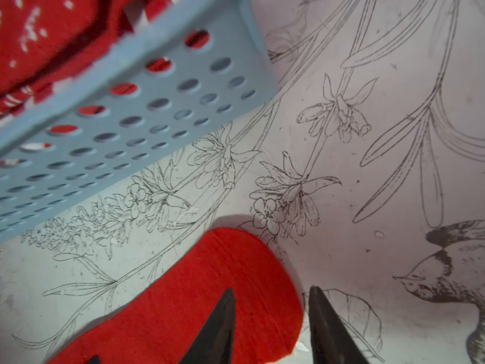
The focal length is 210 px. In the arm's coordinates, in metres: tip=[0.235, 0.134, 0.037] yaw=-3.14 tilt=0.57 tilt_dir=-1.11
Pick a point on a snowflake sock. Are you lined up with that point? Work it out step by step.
Snowflake sock: pixel (144, 339)
Where the gripper would land: (286, 276)
Error right in the image: about -0.100 m
Error up in the image: about -0.050 m
Image right, in the arm's axes = (cos(yaw), sin(yaw)) = (cos(-3.14), sin(-3.14)) = (-1.000, -0.002)
Image up, in the arm's axes = (-sin(yaw), cos(yaw)) = (0.002, -1.000)
Move = error right * image right + error up * image up = -0.100 * (-1.000, -0.002) + (-0.050) * (0.002, -1.000) = (0.100, 0.050) m
New position = tip + move = (0.235, 0.134) + (0.100, 0.050) = (0.335, 0.184) m
Distance to move = sqrt(0.100^2 + 0.050^2) = 0.112 m
Lined up (within 0.02 m)? 0.112 >= 0.02, so no
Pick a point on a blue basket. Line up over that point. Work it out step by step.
Blue basket: pixel (201, 87)
Where the gripper would land: (286, 276)
Error right in the image: about -0.026 m
Error up in the image: about 0.086 m
Image right, in the arm's axes = (cos(yaw), sin(yaw)) = (cos(-3.14), sin(-3.14)) = (-1.000, -0.002)
Image up, in the arm's axes = (-sin(yaw), cos(yaw)) = (0.002, -1.000)
Move = error right * image right + error up * image up = -0.026 * (-1.000, -0.002) + 0.086 * (0.002, -1.000) = (0.026, -0.086) m
New position = tip + move = (0.235, 0.134) + (0.026, -0.086) = (0.261, 0.048) m
Distance to move = sqrt(0.026^2 + (-0.086)^2) = 0.090 m
Already lined up (within 0.02 m)? 0.090 >= 0.02, so no
